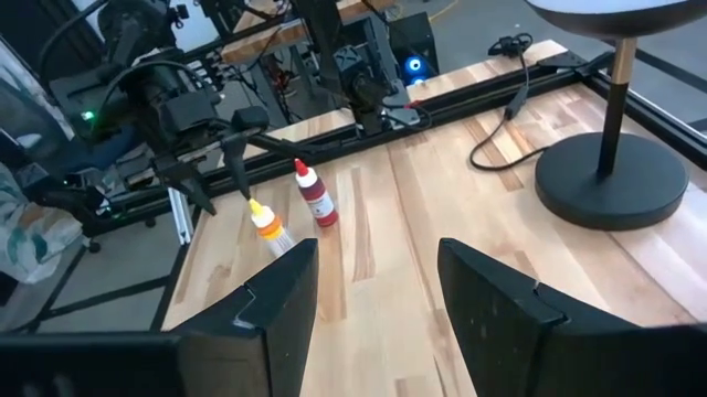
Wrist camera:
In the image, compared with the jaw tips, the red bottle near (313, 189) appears higher.
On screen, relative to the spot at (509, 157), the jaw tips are lower.
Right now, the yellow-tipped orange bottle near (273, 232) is 38.9 cm from the gripper tips.
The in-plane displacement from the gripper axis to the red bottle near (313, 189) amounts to 6.6 cm left and 11.4 cm down.
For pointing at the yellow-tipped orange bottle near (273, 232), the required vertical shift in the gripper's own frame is down.
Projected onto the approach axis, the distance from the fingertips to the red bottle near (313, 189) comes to 38.3 cm.
